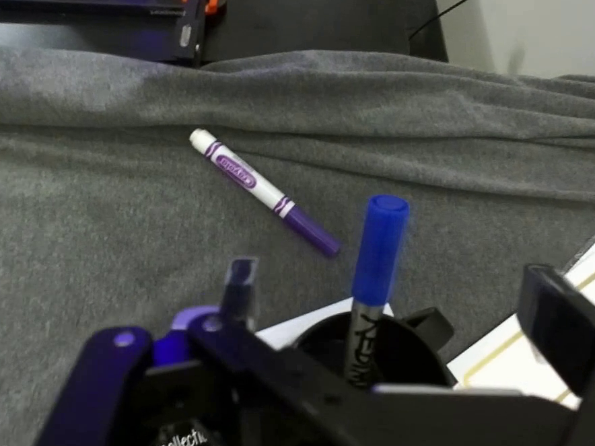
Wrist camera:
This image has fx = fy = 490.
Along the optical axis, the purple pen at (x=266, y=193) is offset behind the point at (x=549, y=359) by twenty-two centimetres.
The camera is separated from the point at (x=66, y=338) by thirty-two centimetres.
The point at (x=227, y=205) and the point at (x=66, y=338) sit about fourteen centimetres from each other.
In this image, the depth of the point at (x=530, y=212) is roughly forty centimetres.
